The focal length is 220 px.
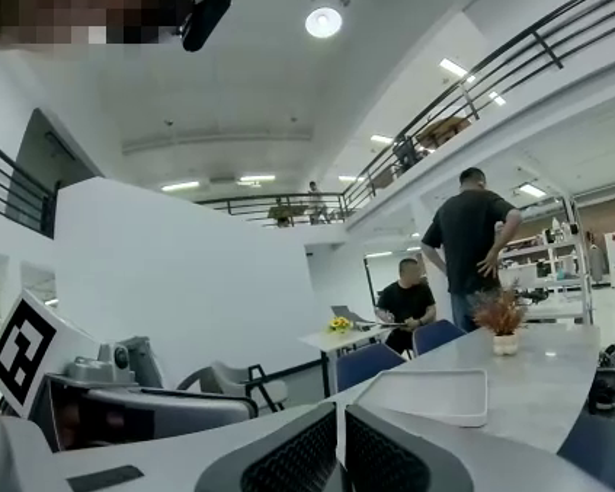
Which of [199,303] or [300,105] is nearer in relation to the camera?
[199,303]

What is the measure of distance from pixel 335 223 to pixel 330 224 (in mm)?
125

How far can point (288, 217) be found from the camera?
5.177 metres

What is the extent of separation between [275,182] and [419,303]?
5.895 m

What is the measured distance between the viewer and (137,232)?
2.616 meters

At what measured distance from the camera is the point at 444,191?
11.032 feet

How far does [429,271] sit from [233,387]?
3.055 meters

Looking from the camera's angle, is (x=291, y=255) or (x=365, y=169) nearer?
(x=291, y=255)

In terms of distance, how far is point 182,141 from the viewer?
5.013 meters

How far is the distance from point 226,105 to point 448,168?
14.696ft

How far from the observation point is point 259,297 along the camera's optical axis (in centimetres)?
305.6

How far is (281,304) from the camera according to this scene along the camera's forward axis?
3155 mm

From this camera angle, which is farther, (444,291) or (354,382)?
(444,291)

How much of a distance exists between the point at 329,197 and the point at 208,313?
407.1 cm

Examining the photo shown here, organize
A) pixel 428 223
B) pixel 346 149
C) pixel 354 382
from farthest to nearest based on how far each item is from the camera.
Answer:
pixel 346 149, pixel 428 223, pixel 354 382

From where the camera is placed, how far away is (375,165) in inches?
185.27

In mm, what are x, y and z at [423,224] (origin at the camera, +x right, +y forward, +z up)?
(1841, 3283, 400)

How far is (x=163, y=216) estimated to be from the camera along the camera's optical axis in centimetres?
282.1

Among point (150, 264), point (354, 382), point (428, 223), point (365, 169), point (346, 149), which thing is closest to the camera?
point (354, 382)

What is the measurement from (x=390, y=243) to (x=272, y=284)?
4.189 m

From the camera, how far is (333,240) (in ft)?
16.834

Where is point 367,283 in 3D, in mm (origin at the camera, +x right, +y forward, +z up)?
(1657, 5907, -1005)

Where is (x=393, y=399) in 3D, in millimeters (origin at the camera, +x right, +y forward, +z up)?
(252, 517, -451)
